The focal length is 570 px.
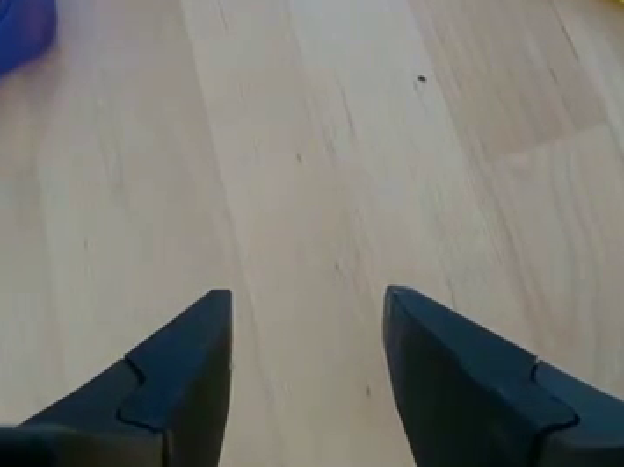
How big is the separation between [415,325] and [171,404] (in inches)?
1.71

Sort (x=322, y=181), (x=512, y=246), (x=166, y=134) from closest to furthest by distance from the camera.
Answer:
(x=512, y=246) → (x=322, y=181) → (x=166, y=134)

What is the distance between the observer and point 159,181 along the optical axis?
246 mm

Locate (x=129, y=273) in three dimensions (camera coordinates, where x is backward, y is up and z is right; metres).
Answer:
(-0.241, -0.017, -0.080)

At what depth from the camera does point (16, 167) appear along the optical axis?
268 millimetres

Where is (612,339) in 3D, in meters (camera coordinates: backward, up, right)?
(-0.193, -0.034, 0.094)

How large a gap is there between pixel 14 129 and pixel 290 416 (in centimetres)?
19.7

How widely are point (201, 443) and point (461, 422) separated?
35mm

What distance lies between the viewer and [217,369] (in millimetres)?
82

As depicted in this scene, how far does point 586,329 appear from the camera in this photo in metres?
0.20

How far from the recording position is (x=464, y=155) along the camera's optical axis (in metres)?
0.21

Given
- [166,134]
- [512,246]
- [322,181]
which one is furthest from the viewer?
[166,134]

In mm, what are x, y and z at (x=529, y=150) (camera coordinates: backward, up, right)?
(-209, 29, 75)

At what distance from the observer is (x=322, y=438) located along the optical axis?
20.8 centimetres

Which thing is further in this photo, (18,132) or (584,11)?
(18,132)

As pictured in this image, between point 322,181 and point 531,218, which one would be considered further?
point 322,181

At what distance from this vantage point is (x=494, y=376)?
7.4 centimetres

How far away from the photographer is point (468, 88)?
0.22m

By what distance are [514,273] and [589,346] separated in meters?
0.03

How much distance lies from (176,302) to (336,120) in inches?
3.91

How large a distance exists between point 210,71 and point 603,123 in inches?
6.09

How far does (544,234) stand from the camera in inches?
7.99
